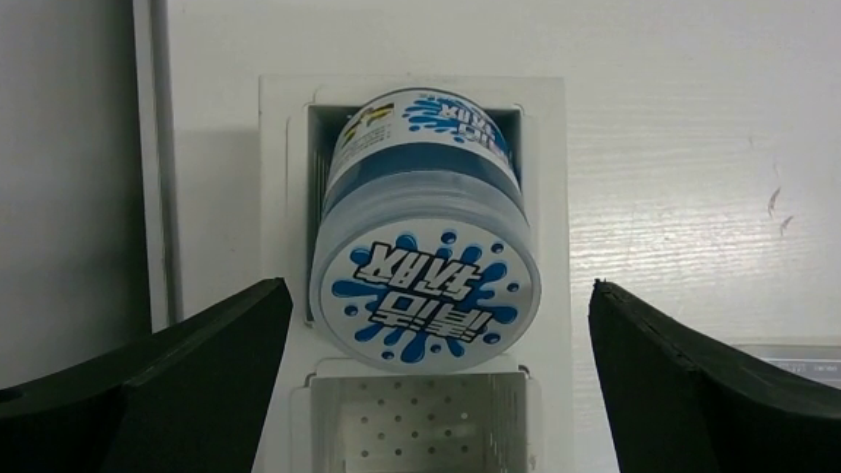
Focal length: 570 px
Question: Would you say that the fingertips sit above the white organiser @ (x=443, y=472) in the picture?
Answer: Yes.

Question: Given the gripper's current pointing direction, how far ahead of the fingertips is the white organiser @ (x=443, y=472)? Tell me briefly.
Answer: Something like 0.9 cm.

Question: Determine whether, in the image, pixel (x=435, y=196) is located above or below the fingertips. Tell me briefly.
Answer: In the image, pixel (x=435, y=196) is above the fingertips.

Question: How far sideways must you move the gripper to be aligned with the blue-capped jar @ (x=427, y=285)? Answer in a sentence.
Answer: It comes to 0.2 cm to the left.

